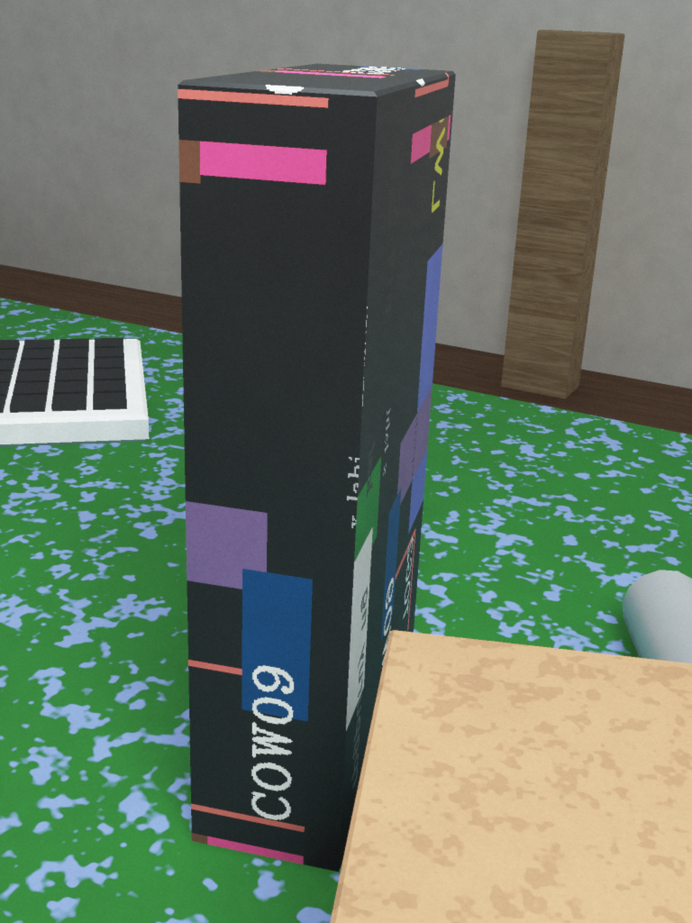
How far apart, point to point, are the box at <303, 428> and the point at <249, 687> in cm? Roughly 6.6 centimetres.
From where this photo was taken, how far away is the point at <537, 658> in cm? Roughly 20.6 centimetres.
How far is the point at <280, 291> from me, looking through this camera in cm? Roughly 21.0 centimetres.
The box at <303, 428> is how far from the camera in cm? Roughly 22.0 centimetres.
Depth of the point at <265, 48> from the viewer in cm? Roughly 314.9 centimetres.
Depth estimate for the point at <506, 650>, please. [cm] Roughly 20.8 centimetres.
